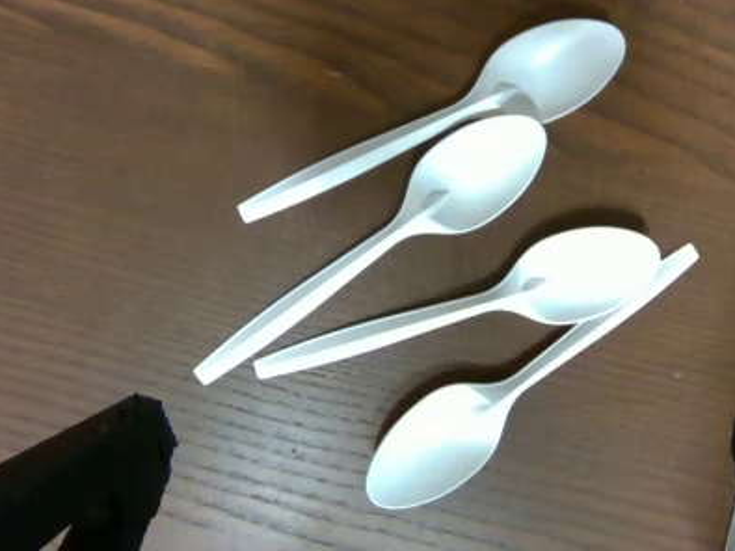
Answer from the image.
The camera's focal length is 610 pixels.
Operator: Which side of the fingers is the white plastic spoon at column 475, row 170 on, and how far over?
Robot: 1.3 cm right
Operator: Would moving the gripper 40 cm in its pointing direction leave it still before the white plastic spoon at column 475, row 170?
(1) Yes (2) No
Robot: 2
